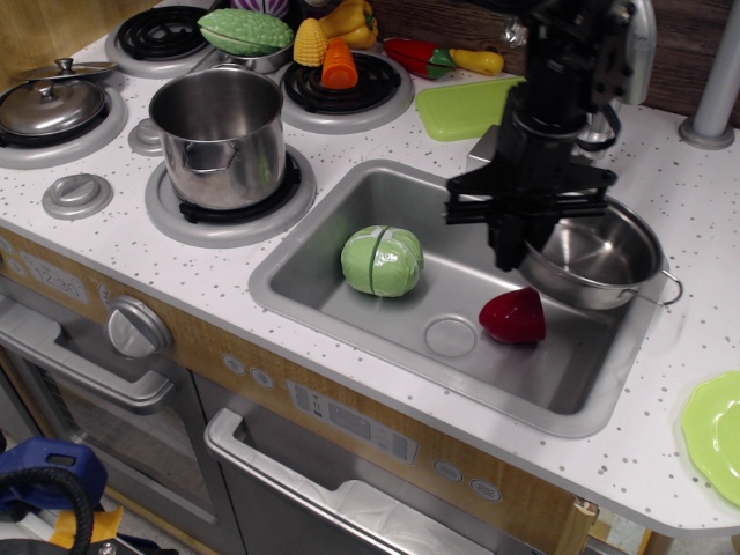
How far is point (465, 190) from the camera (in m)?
0.409
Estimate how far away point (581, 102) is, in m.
0.371
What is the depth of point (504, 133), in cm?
42.2
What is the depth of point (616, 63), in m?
0.358
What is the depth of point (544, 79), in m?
0.367
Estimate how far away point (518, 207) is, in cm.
42.7
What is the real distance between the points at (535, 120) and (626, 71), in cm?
5.3
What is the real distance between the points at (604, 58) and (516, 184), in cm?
8.9
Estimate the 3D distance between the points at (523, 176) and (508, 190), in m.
0.012
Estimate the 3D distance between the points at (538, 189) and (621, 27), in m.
0.102
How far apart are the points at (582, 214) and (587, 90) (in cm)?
9.4
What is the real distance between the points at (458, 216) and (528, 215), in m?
0.045
